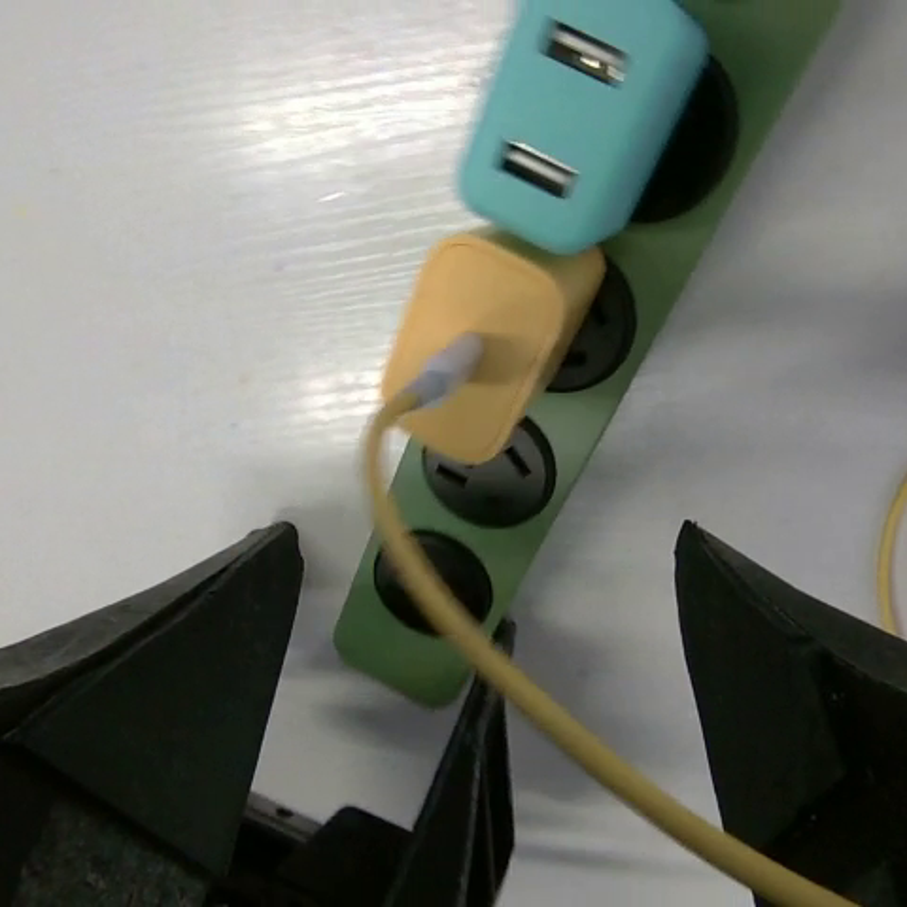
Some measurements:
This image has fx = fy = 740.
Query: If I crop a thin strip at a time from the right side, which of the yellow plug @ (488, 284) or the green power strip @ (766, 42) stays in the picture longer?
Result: The yellow plug.
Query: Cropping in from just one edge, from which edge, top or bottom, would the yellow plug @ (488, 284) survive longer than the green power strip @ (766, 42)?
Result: Top.
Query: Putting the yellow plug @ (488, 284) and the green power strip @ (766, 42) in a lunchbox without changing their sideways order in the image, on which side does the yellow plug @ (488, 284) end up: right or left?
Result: Left.
